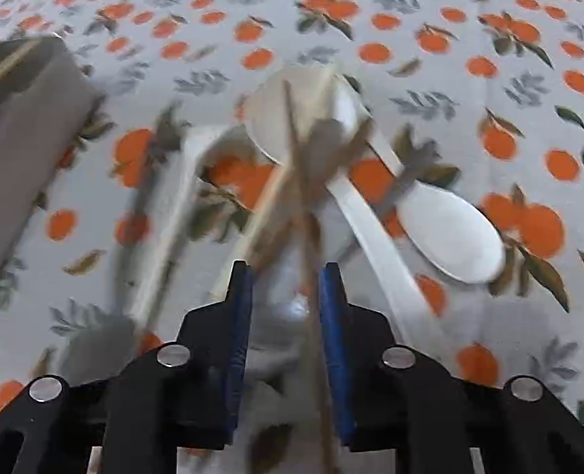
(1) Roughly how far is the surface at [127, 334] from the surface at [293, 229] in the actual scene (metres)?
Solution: Around 0.089 metres.
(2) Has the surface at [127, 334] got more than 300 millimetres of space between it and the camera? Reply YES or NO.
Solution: NO.
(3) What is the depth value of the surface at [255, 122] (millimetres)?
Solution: Around 203 millimetres.
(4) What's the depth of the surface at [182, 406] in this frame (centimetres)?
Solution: Around 7.2 centimetres.
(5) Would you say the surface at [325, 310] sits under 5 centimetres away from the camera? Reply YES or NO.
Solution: NO.
